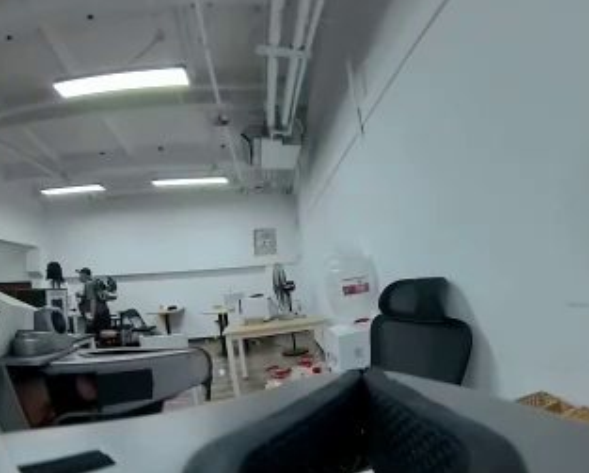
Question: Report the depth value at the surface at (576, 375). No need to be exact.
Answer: 0.4 m

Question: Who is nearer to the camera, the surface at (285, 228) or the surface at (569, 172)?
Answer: the surface at (569, 172)

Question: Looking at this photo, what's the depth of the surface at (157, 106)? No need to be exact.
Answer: 3.1 m

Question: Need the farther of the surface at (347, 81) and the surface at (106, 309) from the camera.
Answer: the surface at (106, 309)

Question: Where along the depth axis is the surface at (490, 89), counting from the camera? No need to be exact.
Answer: 0.6 m

